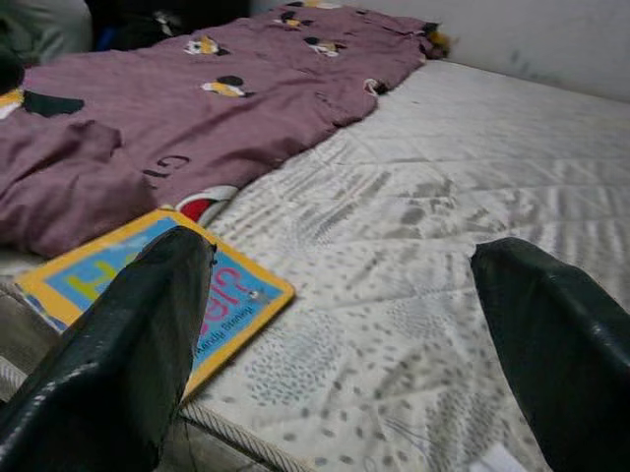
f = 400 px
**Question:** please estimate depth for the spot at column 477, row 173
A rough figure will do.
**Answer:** In this image, the depth of the spot at column 477, row 173 is roughly 670mm.

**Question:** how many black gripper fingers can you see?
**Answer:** two

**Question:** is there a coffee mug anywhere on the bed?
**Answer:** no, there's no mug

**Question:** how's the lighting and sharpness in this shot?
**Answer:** it's rather dim and a bit soft, with the far parts looking blurry.

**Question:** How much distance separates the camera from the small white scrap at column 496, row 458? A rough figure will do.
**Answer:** Relative to the camera, the small white scrap at column 496, row 458 sits at a depth of 252mm.

